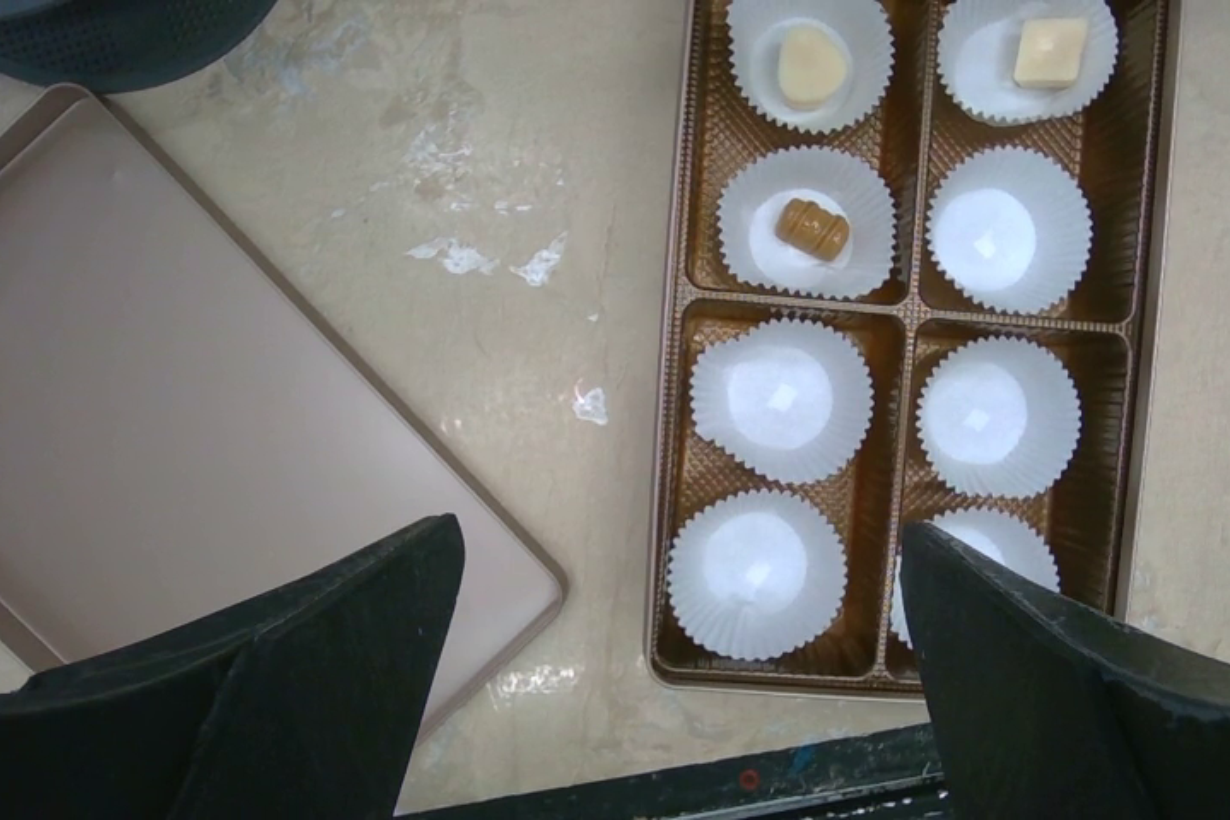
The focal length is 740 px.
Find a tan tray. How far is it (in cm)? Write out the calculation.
Pixel: (914, 320)
Endpoints: (665, 325), (1140, 357)
Span in pixels = sqrt((1140 - 665)^2 + (357 - 325)^2) = 476 px
Physical span ≈ 20.0 cm
Distance = focal length * physical span / span in pixels = 740 * 20.0 / 476 = 31.1 cm
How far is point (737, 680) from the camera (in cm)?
30.6
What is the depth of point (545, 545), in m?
0.351
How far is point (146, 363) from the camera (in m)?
0.339
